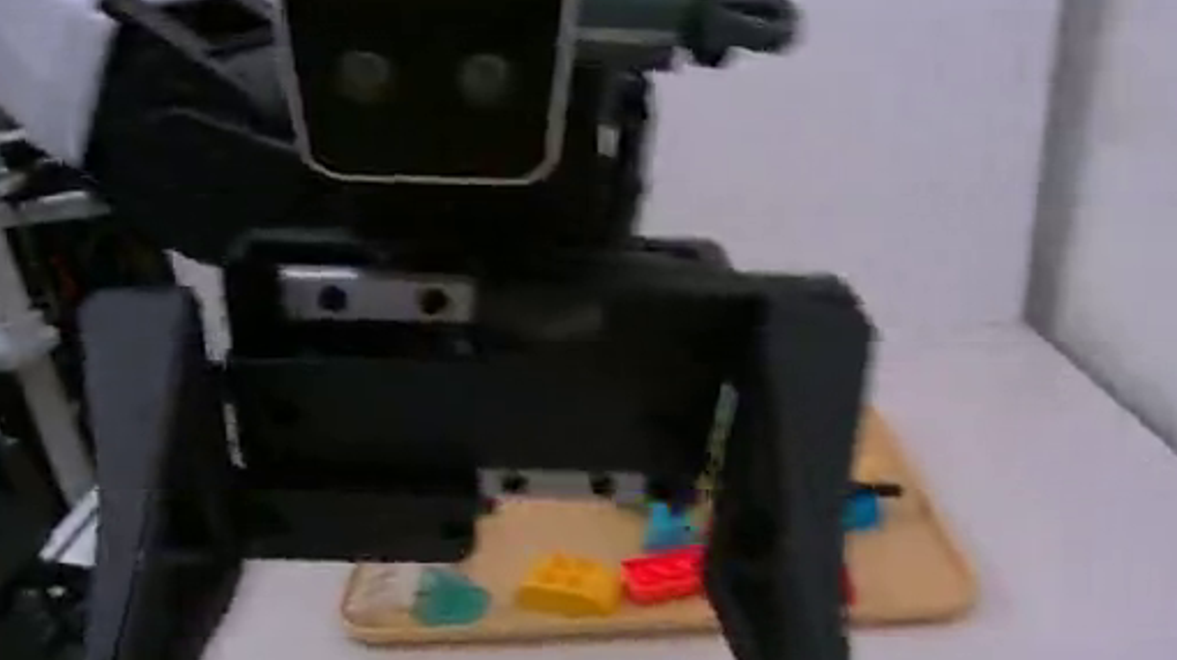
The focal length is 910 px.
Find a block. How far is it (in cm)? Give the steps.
Position in the image: (564, 587)
Opposite edges: (520, 585), (617, 585)
Apparent size = 617 - 520 = 97 px
True size ~ 5.8 cm
Distance = focal length * true size / apparent size = 910 * 5.8 / 97 = 54.4 cm
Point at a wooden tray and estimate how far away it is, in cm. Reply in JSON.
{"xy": [908, 566], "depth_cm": 54.4}
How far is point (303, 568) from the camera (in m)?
0.643
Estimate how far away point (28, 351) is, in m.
1.198
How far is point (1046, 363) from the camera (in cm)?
74.5
